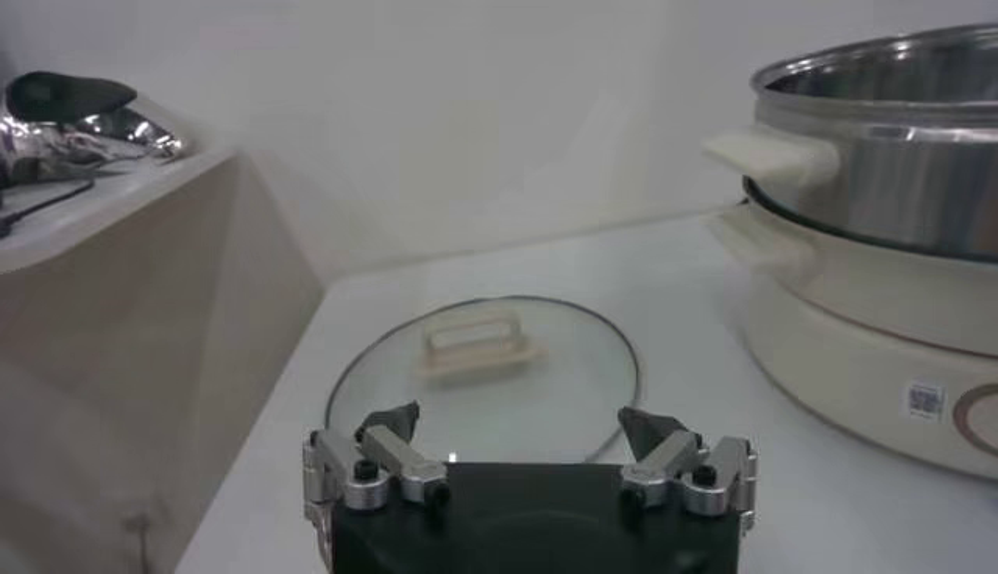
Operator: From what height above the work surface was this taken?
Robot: The camera is at 293 mm.
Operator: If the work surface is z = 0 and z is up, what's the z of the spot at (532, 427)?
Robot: It's 0 mm up.
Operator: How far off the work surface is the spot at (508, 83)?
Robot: Its height is 207 mm.
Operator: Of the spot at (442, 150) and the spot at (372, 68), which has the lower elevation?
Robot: It's the spot at (442, 150).
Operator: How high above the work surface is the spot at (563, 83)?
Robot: Its height is 195 mm.
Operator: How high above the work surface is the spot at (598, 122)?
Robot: It's 142 mm up.
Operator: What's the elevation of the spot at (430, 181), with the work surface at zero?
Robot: It's 106 mm up.
